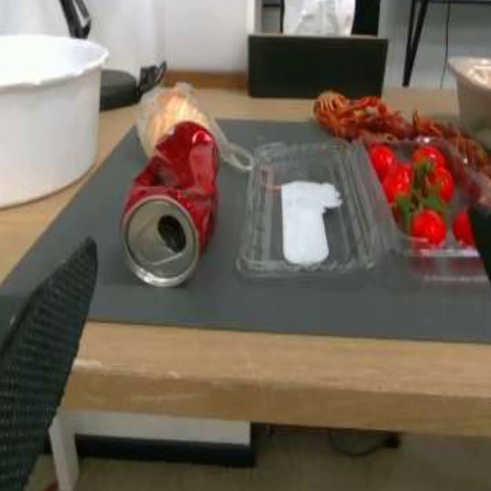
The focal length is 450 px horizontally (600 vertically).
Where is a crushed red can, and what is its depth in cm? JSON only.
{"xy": [170, 209], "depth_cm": 29.6}
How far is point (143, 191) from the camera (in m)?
0.300
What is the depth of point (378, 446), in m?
1.235
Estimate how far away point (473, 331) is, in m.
0.278
